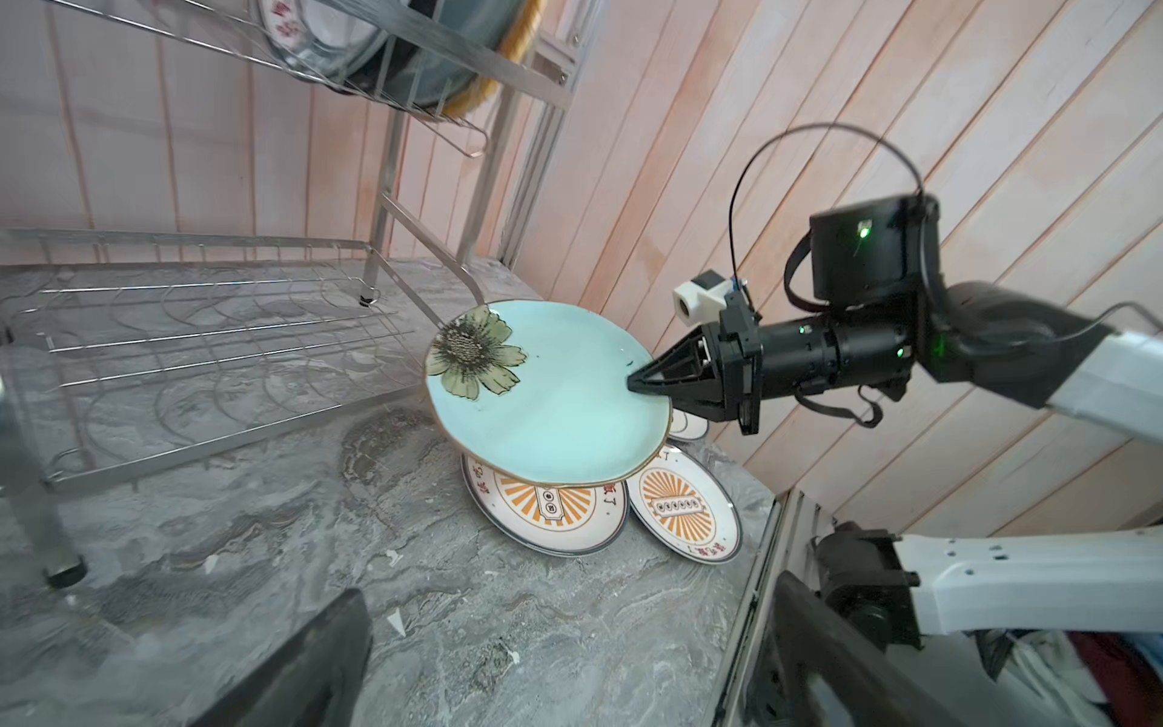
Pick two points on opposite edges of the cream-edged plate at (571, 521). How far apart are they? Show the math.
Real span ≈ 16.4 cm
Edge pixels: (474, 499), (623, 525)
Span in pixels = √((623 − 474)² + (525 − 499)²) = 151 px
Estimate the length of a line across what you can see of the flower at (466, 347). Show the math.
Real span ≈ 7.0 cm
Edge pixels: (451, 321), (493, 393)
Span in pixels = √((493 − 451)² + (393 − 321)²) = 83 px
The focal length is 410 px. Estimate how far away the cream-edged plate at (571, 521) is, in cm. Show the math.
Distance from the camera = focal length × real span / span in pixels = 410 × 16.4 / 151 = 44.5 cm
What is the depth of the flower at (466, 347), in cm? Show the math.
Distance from the camera = focal length × real span / span in pixels = 410 × 7.0 / 83 = 34.6 cm
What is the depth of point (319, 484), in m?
0.357
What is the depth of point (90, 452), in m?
0.302
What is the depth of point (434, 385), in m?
0.291
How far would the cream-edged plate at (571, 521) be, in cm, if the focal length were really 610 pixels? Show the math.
Distance from the camera = focal length × real span / span in pixels = 610 × 16.4 / 151 = 66.3 cm
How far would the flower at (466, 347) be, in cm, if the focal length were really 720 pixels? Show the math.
Distance from the camera = focal length × real span / span in pixels = 720 × 7.0 / 83 = 60.7 cm
